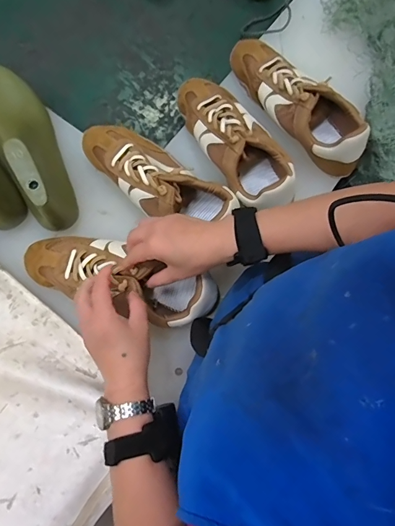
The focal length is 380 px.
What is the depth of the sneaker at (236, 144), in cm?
53.7
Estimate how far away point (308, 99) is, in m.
0.52
